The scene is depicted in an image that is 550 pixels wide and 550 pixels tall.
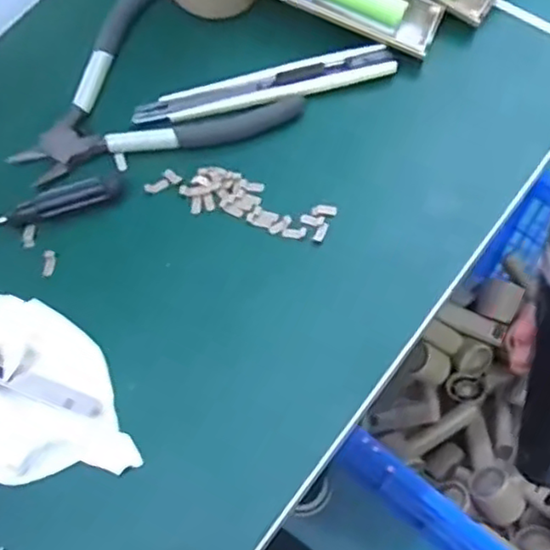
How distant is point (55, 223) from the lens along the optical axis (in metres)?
0.346

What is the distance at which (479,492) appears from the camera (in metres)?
0.795

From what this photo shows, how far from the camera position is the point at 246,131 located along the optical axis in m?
0.359

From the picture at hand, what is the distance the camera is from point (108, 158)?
0.355 m

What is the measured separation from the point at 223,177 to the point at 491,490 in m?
0.626

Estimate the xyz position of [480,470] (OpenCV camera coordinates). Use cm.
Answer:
(26.9, 25.7, 82.9)

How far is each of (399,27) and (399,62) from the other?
0.107 ft

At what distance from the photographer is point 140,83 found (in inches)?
15.26

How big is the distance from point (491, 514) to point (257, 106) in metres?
0.658

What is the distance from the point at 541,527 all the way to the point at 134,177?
72.7cm

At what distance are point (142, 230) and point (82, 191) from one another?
3.6 cm

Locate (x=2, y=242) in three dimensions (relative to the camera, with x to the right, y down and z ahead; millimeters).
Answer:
(-136, -15, 337)

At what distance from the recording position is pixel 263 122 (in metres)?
0.360

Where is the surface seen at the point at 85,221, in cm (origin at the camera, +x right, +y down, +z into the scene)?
(-9.7, -2.6, 34.5)

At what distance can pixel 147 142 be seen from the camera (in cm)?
35.1

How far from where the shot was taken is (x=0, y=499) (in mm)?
288

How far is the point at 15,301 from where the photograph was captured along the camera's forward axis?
311 millimetres
